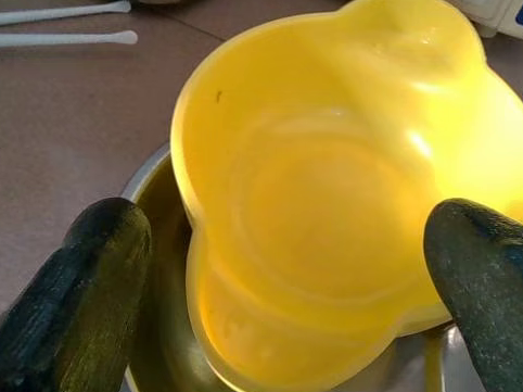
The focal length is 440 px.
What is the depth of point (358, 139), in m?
0.175
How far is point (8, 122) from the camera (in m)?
0.202
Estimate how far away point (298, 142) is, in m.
0.171
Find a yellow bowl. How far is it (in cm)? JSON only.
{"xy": [324, 128], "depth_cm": 17.4}
